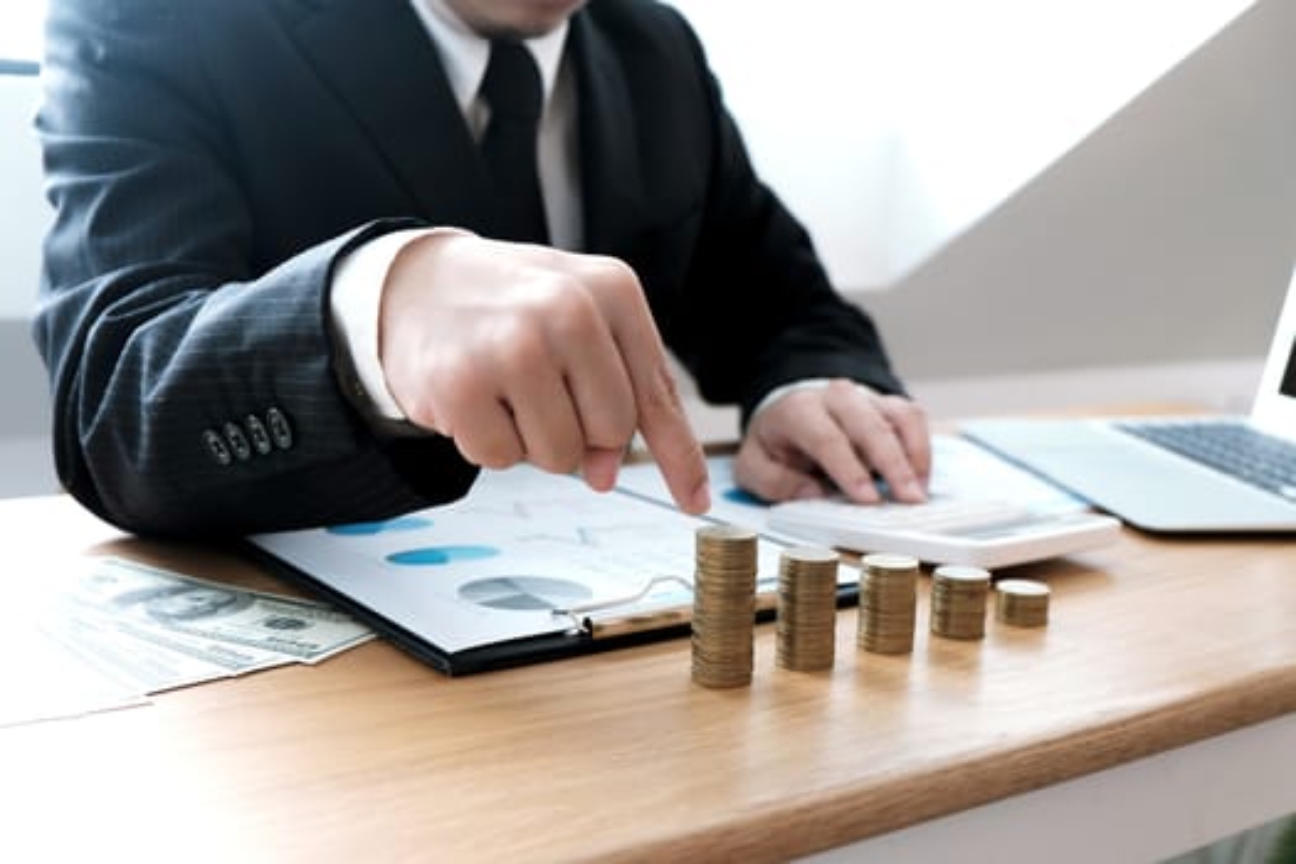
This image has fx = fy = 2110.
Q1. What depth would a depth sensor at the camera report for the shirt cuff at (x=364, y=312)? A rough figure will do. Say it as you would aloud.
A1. Eighty-three centimetres.

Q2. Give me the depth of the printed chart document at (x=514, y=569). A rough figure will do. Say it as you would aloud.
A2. Ninety-two centimetres.

